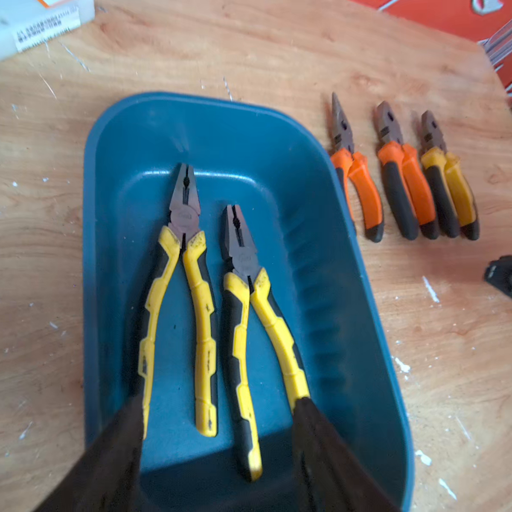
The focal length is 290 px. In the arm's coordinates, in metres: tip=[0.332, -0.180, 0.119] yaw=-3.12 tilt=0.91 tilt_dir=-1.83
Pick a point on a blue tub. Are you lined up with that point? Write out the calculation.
Blue tub: at (262, 164)
Going straight down, the gripper lands at: (161, 394)
Error right in the image ≈ 0.069 m
Error up in the image ≈ 0.164 m
Image right, in the arm's axes = (cos(yaw), sin(yaw)) = (cos(-3.12), sin(-3.12)) = (-1.000, -0.022)
Image up, in the arm's axes = (-sin(yaw), cos(yaw)) = (0.022, -1.000)
Move = error right * image right + error up * image up = 0.069 * (-1.000, -0.022) + 0.164 * (0.022, -1.000) = (-0.065, -0.166) m
Goal = tip + move = (0.332, -0.180) + (-0.065, -0.166) = (0.267, -0.346) m
Length of the move = sqrt((-0.065)^2 + (-0.166)^2) = 0.178 m
Lined up (within 0.02 m)? 0.178 >= 0.02, so no
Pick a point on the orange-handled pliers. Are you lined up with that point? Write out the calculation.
Orange-handled pliers: at (347, 161)
Going straight down, the gripper lands at: (161, 394)
Error right in the image ≈ 0.167 m
Error up in the image ≈ 0.194 m
Image right, in the arm's axes = (cos(yaw), sin(yaw)) = (cos(-3.12), sin(-3.12)) = (-1.000, -0.022)
Image up, in the arm's axes = (-sin(yaw), cos(yaw)) = (0.022, -1.000)
Move = error right * image right + error up * image up = 0.167 * (-1.000, -0.022) + 0.194 * (0.022, -1.000) = (-0.163, -0.198) m
Goal = tip + move = (0.332, -0.180) + (-0.163, -0.198) = (0.169, -0.378) m
Length of the move = sqrt((-0.163)^2 + (-0.198)^2) = 0.256 m
Lined up (within 0.02 m)? 0.256 >= 0.02, so no
